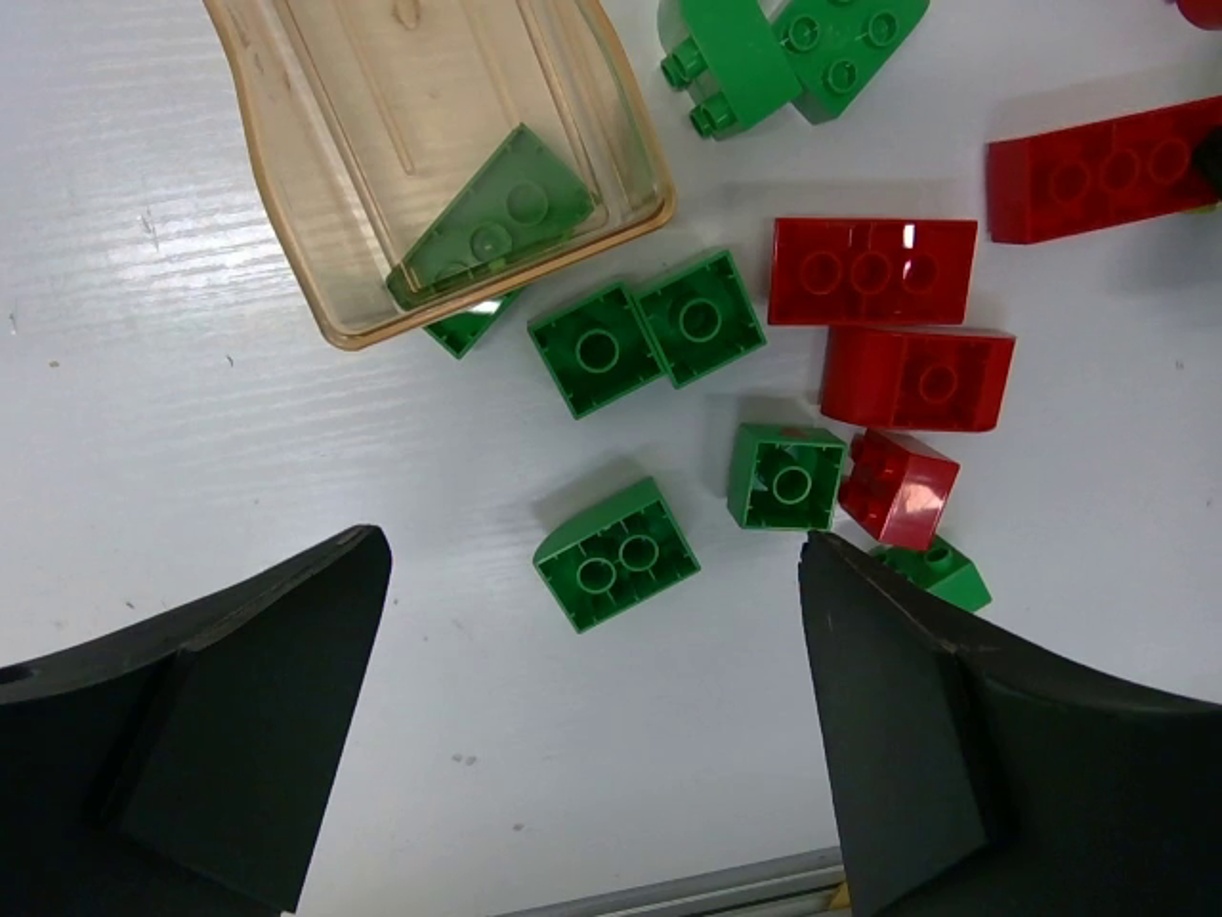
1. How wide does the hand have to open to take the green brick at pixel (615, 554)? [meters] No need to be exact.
It measures about 0.05 meters.
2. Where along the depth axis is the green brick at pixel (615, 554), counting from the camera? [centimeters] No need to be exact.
Estimated at 25 centimeters.
